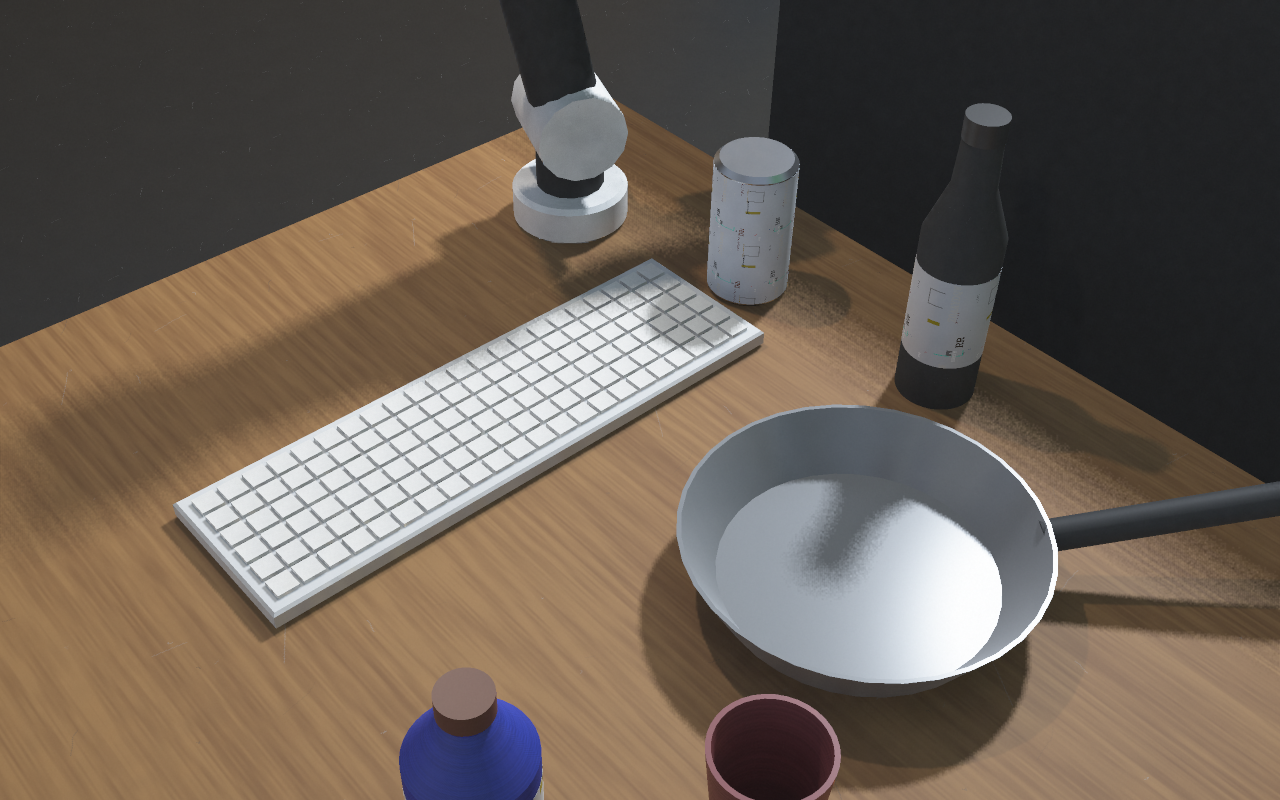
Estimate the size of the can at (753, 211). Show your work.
Actual span ≈ 13.3 cm
Edges: (748, 305), (758, 137)
Span in pixels = √((758 - 748)² + (305 - 137)²) = 168 px
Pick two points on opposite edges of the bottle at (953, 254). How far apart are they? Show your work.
Actual span ≈ 5.9 cm
Edges: (918, 246), (1002, 265)
Span in pixels = √((1002 - 918)² + (265 - 246)²) = 86 px
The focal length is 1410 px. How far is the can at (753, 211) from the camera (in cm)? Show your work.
Distance = focal length · actual span / span in pixels = 1410 · 13.3 / 168 = 111.6 cm
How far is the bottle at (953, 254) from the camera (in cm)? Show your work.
Distance = focal length · actual span / span in pixels = 1410 · 5.9 / 86 = 96.7 cm
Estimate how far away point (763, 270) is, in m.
1.114
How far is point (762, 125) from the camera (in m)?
2.536
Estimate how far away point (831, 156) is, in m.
1.570
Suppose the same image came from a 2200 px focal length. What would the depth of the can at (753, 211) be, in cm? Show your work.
Distance = focal length · actual span / span in pixels = 2200 · 13.3 / 168 = 174.2 cm
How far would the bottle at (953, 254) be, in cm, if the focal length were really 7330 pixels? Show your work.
Distance = focal length · actual span / span in pixels = 7330 · 5.9 / 86 = 502.9 cm
